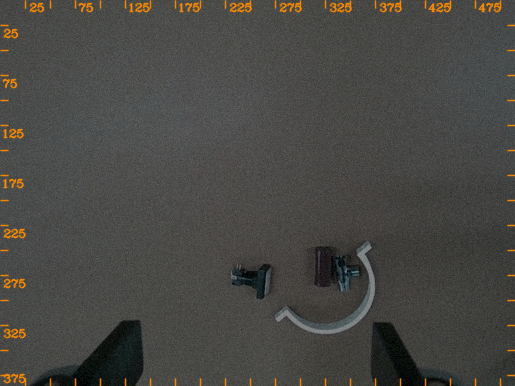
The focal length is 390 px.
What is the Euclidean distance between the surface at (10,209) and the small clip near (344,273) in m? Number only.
0.577
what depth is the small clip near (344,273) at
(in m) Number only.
0.622
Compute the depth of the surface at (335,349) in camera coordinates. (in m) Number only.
0.658
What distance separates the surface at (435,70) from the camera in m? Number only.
0.585
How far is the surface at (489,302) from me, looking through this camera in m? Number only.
0.618
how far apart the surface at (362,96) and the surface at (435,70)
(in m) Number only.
0.118
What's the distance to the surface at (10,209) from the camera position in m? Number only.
0.693
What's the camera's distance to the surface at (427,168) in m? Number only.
0.604
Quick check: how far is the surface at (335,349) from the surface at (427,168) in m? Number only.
0.338
